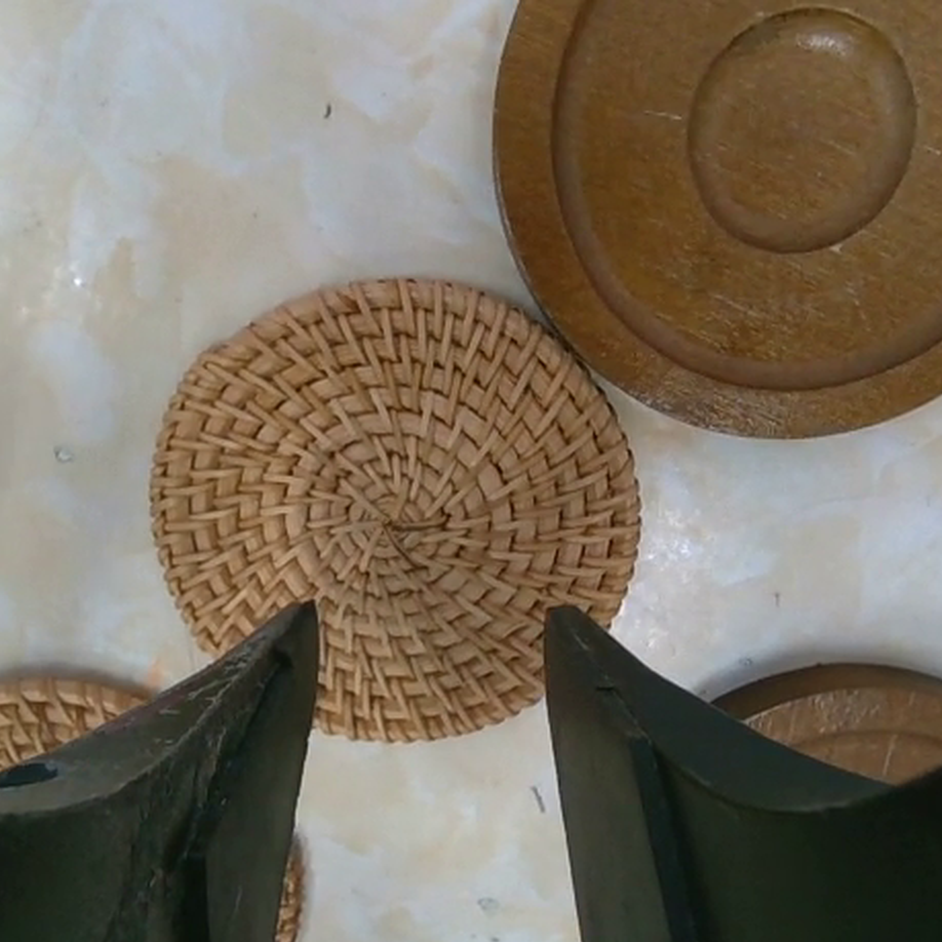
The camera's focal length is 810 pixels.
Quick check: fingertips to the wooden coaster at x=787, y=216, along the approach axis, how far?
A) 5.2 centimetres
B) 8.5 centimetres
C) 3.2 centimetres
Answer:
A
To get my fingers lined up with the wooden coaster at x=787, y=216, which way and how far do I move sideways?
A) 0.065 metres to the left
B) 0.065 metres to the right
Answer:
B
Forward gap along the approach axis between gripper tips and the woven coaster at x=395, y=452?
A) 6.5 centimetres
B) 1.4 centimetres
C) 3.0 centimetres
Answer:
C
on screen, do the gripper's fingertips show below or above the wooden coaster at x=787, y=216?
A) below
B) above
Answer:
A
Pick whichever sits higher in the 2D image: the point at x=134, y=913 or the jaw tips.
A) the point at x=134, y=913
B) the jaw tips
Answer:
B
